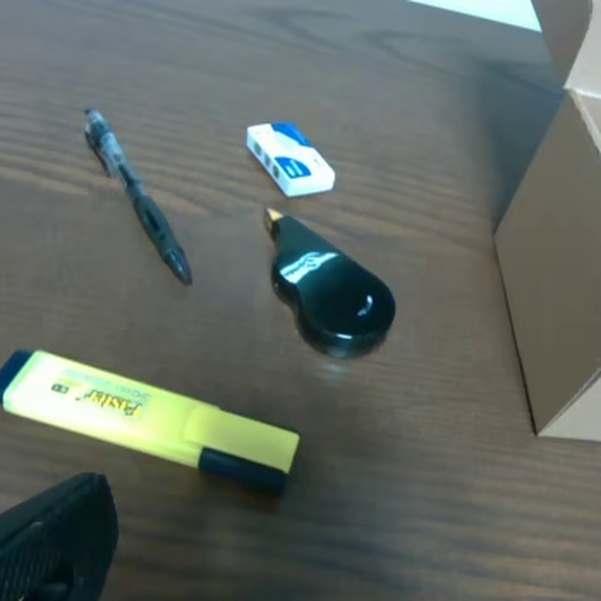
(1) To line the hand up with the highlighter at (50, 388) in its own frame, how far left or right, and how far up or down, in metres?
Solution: It's 0.117 metres left and 0.045 metres down in the gripper's frame.
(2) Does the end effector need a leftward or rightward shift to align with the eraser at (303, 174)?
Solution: I'm going with left.
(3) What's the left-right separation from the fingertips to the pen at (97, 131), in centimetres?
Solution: Best guess: 15.0 centimetres left.
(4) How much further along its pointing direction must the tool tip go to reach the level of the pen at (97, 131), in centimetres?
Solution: 24.9 centimetres along the approach axis.
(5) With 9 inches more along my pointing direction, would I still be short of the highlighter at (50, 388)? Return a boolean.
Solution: false
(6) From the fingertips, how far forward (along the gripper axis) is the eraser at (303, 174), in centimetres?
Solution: 24.4 centimetres.
